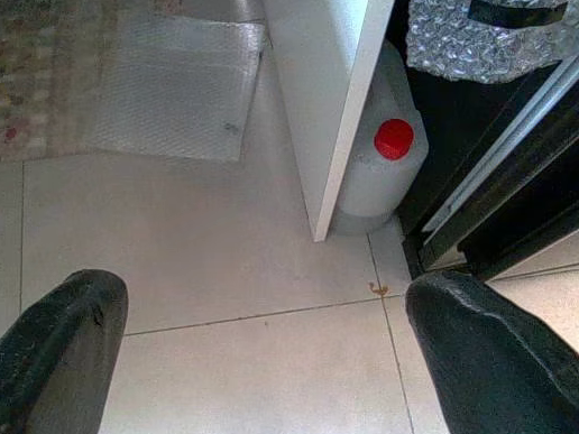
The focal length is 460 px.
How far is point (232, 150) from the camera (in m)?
0.780
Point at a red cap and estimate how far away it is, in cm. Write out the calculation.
Position in the image: (393, 138)
Endpoints: (384, 157), (403, 120)
Span in pixels = √((403 − 384)² + (157 − 120)²) = 42 px
Actual span ≈ 4.4 cm
Depth = focal length × actual span / span in pixels = 460 × 4.4 / 42 = 48.2 cm
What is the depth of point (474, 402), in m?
0.078
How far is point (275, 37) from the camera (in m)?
0.760
